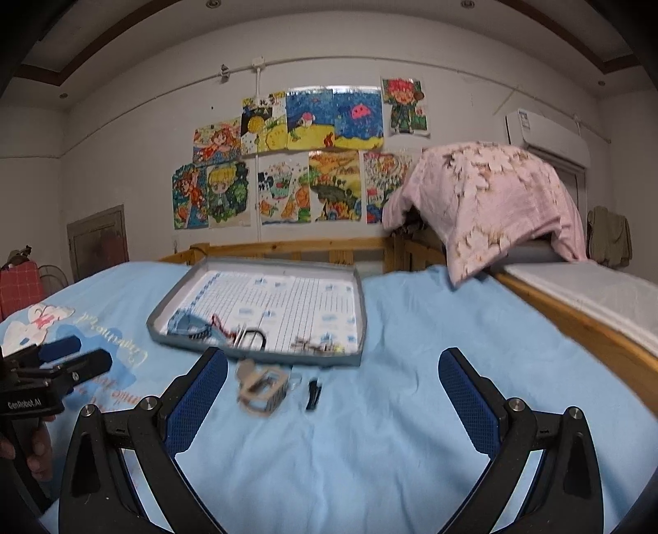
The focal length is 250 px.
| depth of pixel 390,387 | 23.2cm |
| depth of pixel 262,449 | 17.9cm |
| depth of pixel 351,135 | 113.9cm |
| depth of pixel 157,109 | 106.0cm |
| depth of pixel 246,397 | 22.8cm |
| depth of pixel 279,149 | 116.0cm |
